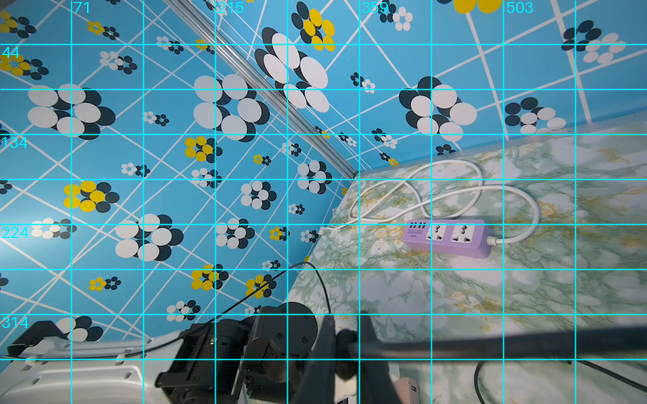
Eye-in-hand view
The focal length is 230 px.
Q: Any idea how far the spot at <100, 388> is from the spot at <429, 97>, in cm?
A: Approx. 67.2cm.
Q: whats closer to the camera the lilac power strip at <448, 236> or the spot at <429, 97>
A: The lilac power strip at <448, 236>.
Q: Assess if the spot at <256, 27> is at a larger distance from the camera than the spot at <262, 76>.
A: No.
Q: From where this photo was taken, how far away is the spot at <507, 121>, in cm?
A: Approx. 45.0cm.
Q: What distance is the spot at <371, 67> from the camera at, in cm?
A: Approx. 53.4cm.
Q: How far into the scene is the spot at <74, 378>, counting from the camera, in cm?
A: Approx. 24.4cm.
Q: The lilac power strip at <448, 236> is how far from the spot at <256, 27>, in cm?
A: Approx. 68.7cm.
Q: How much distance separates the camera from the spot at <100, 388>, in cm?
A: Approx. 24.7cm.
